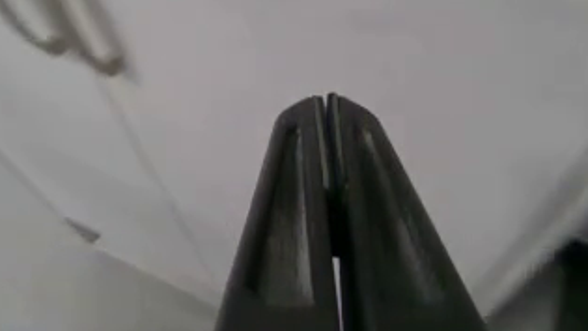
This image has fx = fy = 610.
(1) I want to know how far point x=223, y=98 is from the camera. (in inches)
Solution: 15.0 inches
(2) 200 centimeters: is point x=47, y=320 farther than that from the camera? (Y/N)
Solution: N
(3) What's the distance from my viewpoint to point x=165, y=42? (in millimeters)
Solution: 353 millimeters
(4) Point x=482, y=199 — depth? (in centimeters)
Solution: 35.2 centimeters
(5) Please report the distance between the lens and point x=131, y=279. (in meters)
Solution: 1.067 meters
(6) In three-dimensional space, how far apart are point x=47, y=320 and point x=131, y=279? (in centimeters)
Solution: 15.6 centimeters
